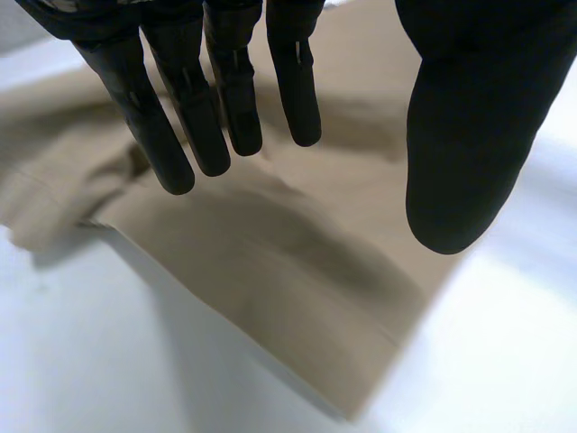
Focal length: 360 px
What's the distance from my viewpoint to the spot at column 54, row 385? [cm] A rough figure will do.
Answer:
The depth is 17 centimetres.
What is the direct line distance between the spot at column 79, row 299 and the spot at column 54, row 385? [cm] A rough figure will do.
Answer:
~4 centimetres
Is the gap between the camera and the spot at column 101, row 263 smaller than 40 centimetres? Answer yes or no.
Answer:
Yes.
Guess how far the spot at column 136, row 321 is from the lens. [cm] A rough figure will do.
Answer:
Looks like 19 centimetres.
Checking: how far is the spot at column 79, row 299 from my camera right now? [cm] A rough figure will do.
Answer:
It's roughly 20 centimetres from the lens.
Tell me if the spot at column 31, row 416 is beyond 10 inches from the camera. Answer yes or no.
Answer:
No.
